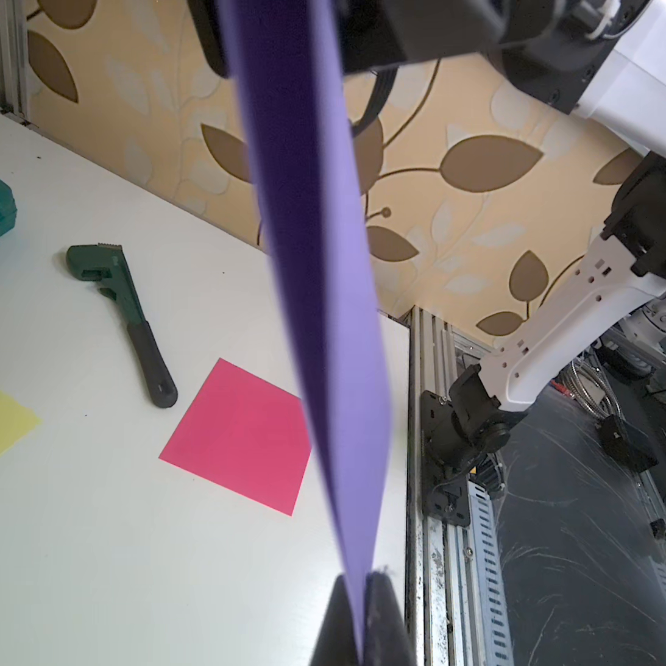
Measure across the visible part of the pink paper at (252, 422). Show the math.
Real span ≈ 13.6 cm
Edges: (225, 487), (270, 383)
Span in the image = √((270 - 225)² + (487 - 383)²) = 113 px
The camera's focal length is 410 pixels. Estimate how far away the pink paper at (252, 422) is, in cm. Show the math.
Depth = focal length · real span / span in the image = 410 · 13.6 / 113 = 49.3 cm
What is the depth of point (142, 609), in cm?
32.7
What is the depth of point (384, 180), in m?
0.67
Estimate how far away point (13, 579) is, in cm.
30.1
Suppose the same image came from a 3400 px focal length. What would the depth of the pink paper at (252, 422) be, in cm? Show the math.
Depth = focal length · real span / span in the image = 3400 · 13.6 / 113 = 409.2 cm
